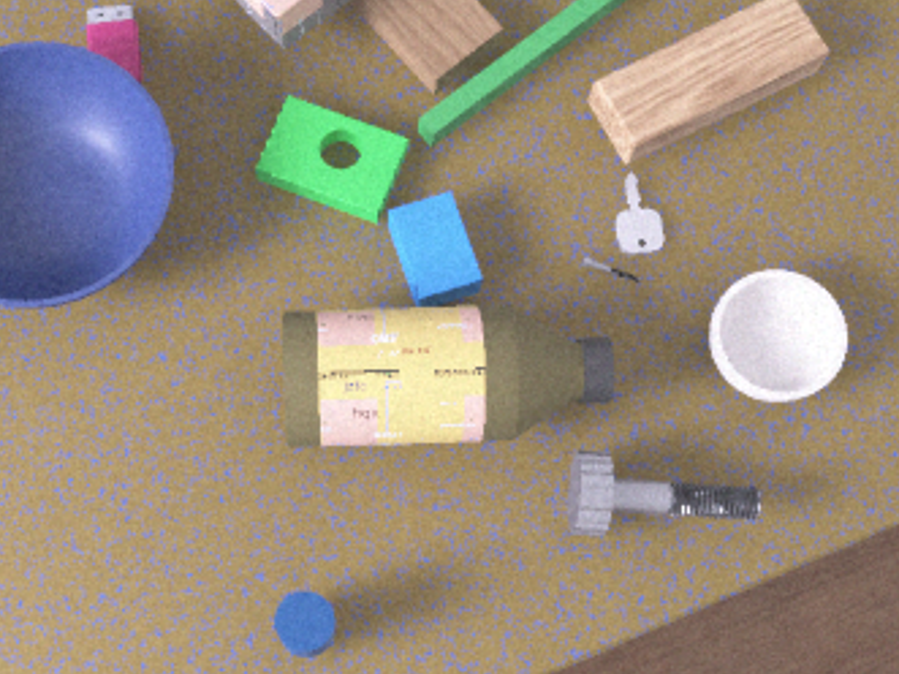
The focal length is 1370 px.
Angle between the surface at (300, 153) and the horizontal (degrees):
0
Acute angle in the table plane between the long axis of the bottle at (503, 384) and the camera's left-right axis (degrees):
3
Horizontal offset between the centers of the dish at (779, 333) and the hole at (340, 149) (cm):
22.4
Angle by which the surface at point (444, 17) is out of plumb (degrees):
90
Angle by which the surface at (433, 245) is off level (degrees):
0
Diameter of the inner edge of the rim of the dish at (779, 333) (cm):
5.6
